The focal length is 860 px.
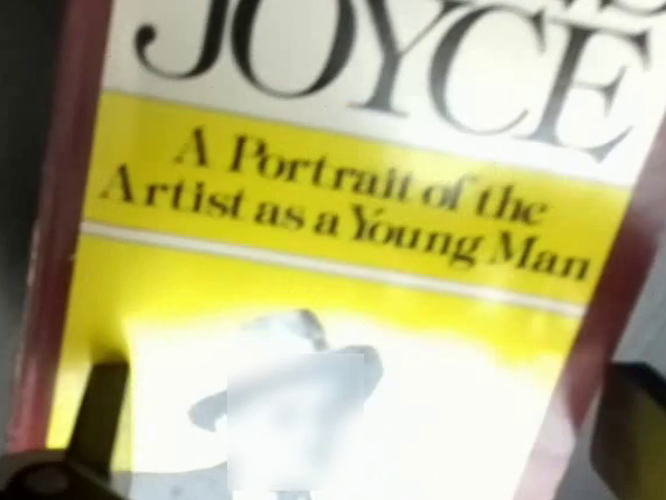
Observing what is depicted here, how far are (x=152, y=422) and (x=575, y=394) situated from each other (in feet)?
0.249

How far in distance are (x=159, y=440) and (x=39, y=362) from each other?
0.026 metres

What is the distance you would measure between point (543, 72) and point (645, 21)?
0.017 meters

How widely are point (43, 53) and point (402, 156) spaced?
62 millimetres

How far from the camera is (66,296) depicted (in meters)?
0.139

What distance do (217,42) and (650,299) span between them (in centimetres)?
10.2

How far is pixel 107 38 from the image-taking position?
0.128 metres

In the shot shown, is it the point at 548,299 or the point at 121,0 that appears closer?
the point at 121,0

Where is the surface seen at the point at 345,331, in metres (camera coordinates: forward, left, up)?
(0.149, -0.002, -0.014)

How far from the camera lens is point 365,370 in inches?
5.98

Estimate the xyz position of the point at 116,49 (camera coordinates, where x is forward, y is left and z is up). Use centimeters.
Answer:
(12.9, 3.3, 3.0)

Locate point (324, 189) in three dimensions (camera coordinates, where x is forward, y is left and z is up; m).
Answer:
(0.141, 0.002, 0.010)

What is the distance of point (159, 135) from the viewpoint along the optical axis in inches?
5.27

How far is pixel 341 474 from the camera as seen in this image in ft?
0.513

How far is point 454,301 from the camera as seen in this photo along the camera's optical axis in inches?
5.95

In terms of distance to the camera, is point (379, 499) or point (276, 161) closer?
point (276, 161)

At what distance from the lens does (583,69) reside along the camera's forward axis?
14.3 cm

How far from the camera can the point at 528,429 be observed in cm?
16.1

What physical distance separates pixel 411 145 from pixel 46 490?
0.077 metres

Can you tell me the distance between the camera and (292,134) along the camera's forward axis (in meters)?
0.137

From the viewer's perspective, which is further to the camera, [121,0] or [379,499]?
[379,499]
